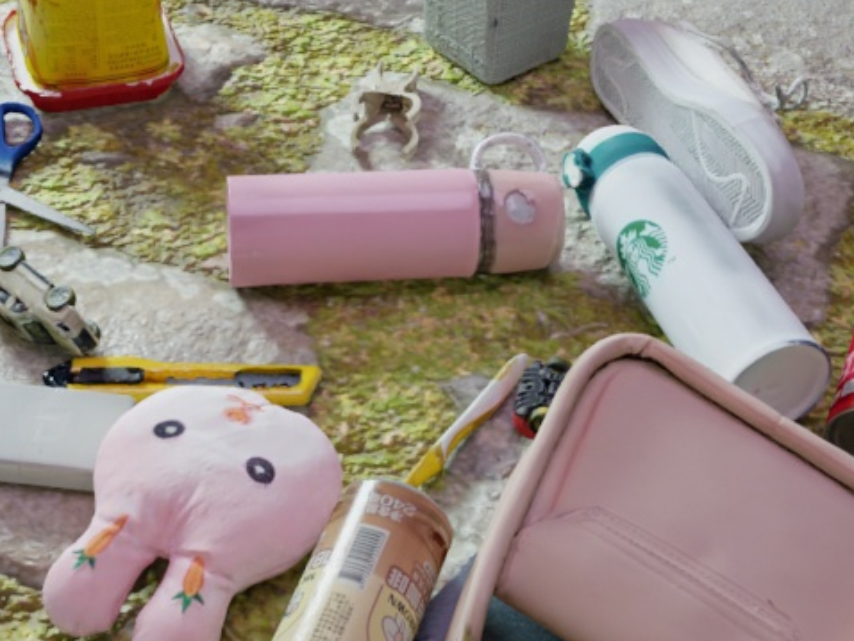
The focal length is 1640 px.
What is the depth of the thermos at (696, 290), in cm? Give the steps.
Edges: (583, 137), (803, 417)
True size parallel to the image plane ≈ 20.7 cm
Size in the image = √((803 − 583)² + (417 − 137)²) = 356 px
Depth = focal length × true size ÷ size in the image = 1640 × 20.7 ÷ 356 = 95.4 cm
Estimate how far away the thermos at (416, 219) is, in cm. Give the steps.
Edges: (226, 228), (564, 198)
True size parallel to the image plane ≈ 20.1 cm
Size in the image = √((564 − 226)² + (228 − 198)²) = 339 px
Depth = focal length × true size ÷ size in the image = 1640 × 20.1 ÷ 339 = 97.2 cm
